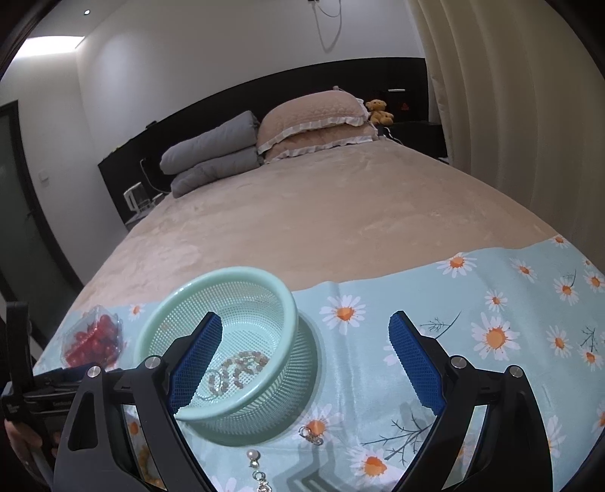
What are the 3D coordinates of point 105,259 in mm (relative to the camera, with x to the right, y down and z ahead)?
(-1800, 70, 1574)

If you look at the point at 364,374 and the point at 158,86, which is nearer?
the point at 364,374

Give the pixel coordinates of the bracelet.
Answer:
(238, 369)

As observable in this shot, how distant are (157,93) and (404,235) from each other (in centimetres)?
207.2

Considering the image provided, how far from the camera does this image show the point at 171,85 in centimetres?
128.5

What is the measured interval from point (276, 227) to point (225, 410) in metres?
0.436

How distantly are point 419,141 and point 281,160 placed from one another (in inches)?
36.72

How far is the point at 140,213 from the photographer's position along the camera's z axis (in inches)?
59.49

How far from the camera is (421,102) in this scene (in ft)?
4.408

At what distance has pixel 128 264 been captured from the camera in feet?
2.110

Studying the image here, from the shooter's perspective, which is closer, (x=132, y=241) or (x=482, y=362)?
(x=482, y=362)

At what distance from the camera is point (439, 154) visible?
4.305 feet

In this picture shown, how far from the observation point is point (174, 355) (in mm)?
75

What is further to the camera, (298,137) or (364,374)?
(298,137)

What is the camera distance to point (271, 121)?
122.7 cm

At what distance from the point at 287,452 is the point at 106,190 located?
2.555 m

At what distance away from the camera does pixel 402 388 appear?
189 mm

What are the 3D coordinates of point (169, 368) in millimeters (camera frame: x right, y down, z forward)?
(-48, 43, 67)
